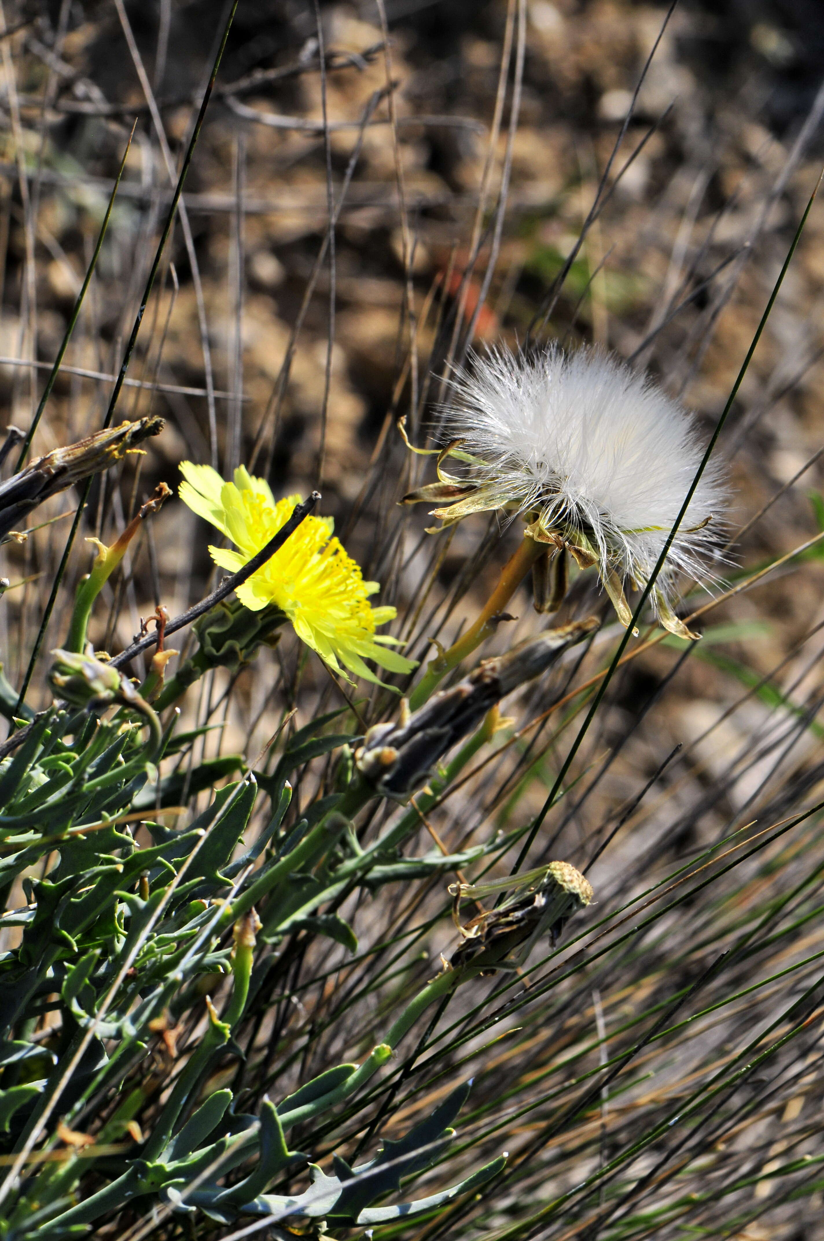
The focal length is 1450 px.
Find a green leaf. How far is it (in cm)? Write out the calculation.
Position in the image: (433, 1199)
Endpoints: (359, 1225), (505, 1163)
Size in pixels = sqrt((505 - 359)^2 + (1225 - 1163)^2) = 159 px
Physical size: about 1.5 cm
Distance from the camera = focal length * physical size / size in pixels = 1450 * 1.5 / 159 = 13.7 cm
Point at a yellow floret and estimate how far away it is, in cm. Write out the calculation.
Position in the image: (294, 571)
Endpoints: (187, 462), (396, 670)
Size in pixels = sqrt((396 - 187)^2 + (670 - 462)^2) = 295 px
Physical size: about 3.1 cm
Distance from the camera = focal length * physical size / size in pixels = 1450 * 3.1 / 295 = 15.2 cm
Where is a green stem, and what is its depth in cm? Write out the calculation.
Position in the image: (481, 623)
Endpoints: (412, 709), (539, 543)
Size in pixels = sqrt((539 - 412)^2 + (709 - 543)^2) = 209 px
Physical size: about 2.1 cm
Distance from the camera = focal length * physical size / size in pixels = 1450 * 2.1 / 209 = 14.6 cm
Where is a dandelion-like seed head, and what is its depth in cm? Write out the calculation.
Position in the image: (584, 466)
Endpoints: (454, 384), (713, 550)
Size in pixels = sqrt((713 - 454)^2 + (550 - 384)^2) = 308 px
Physical size: about 3.3 cm
Distance from the camera = focal length * physical size / size in pixels = 1450 * 3.3 / 308 = 15.5 cm
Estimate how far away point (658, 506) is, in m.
0.155
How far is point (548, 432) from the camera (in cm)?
15.4
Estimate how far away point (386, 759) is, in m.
0.127
